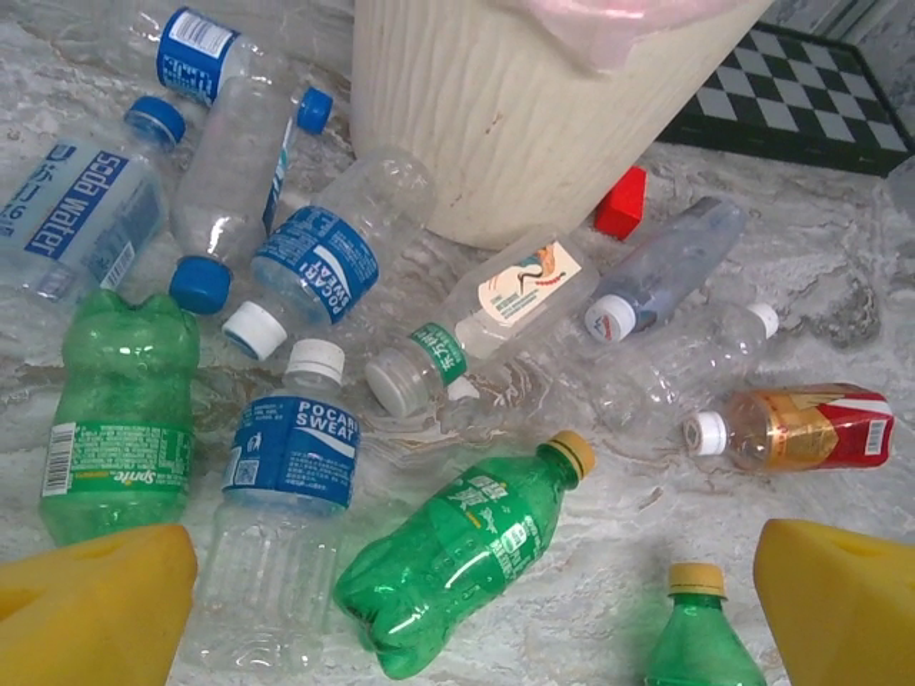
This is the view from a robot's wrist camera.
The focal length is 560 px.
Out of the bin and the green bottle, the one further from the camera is the bin.
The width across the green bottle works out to 5.7 centimeters.
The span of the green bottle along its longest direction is 14.4 centimeters.
